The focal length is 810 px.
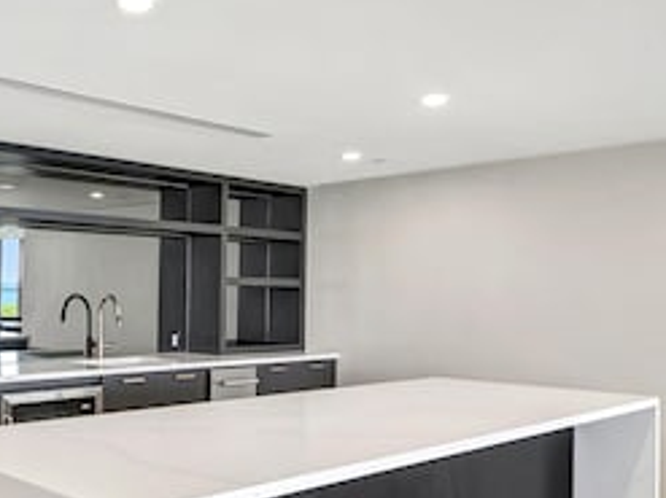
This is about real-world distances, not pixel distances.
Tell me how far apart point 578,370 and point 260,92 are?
2.61m

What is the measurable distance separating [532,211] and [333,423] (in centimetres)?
283

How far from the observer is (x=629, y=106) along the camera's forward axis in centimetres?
383

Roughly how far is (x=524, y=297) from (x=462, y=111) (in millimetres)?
1658

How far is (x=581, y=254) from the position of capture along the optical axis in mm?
4929

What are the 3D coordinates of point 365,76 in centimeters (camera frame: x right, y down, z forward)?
(9, -64, 318)

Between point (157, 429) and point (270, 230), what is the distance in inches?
147

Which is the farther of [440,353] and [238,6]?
[440,353]

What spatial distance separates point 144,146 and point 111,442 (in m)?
2.47

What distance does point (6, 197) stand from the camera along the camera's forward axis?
634 centimetres

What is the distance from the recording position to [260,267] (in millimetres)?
6156

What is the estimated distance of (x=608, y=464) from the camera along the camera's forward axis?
12.1ft

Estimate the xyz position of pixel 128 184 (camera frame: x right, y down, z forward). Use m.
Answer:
(-1.40, -0.44, 5.37)

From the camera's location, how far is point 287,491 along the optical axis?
1858 mm

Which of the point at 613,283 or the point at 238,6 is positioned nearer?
the point at 238,6

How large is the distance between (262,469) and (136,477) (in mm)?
316

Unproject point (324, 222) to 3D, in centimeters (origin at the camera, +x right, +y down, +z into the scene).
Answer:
(-10, -19, 613)

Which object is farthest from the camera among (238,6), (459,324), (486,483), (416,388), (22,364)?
(459,324)

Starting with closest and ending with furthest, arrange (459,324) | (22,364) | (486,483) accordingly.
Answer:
1. (486,483)
2. (22,364)
3. (459,324)

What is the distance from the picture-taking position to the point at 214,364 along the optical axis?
16.5ft

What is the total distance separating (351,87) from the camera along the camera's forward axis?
333 cm

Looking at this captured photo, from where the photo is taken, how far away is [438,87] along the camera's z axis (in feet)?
11.1
